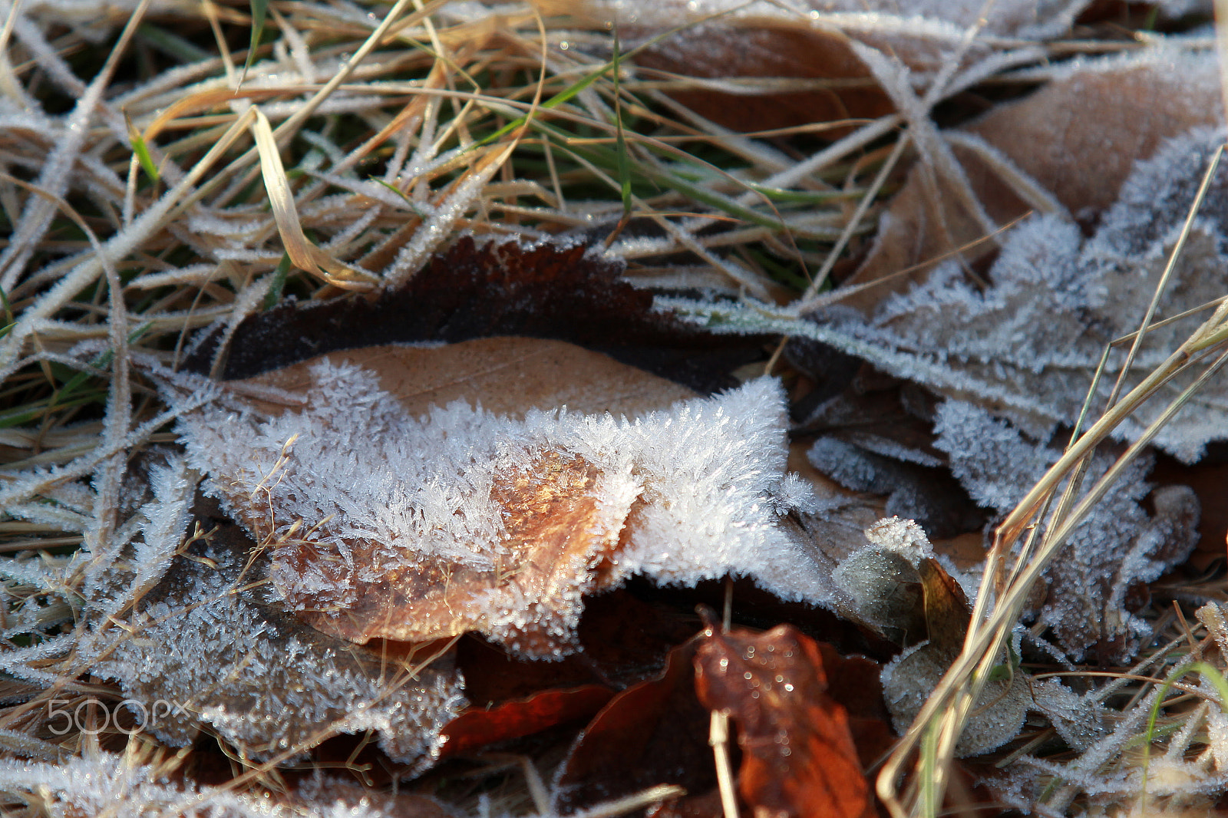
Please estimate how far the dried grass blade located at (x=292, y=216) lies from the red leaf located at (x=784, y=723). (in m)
The distance is about 0.089 meters.
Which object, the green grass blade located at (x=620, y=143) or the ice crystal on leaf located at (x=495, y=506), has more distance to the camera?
The green grass blade is further away.
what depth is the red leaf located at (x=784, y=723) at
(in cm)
9.0 centimeters.
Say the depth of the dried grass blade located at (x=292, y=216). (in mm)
Looks like 124 millimeters.
